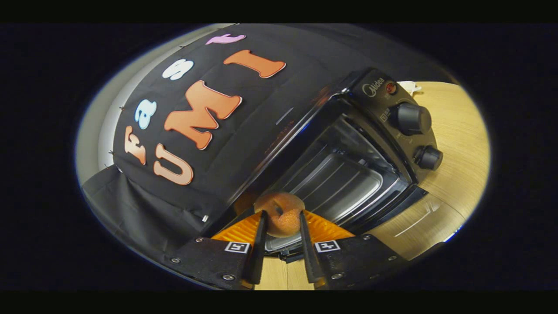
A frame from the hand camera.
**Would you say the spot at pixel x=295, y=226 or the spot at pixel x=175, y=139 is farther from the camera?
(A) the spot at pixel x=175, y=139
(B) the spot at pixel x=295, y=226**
A

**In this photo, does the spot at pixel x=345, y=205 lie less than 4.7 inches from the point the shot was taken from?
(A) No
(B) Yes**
A

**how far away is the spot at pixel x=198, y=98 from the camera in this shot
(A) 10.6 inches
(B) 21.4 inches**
B

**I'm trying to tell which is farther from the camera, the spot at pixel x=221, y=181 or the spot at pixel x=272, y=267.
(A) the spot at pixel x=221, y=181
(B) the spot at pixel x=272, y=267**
A

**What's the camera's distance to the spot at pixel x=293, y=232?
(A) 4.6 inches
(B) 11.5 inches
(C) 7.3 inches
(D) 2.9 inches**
A

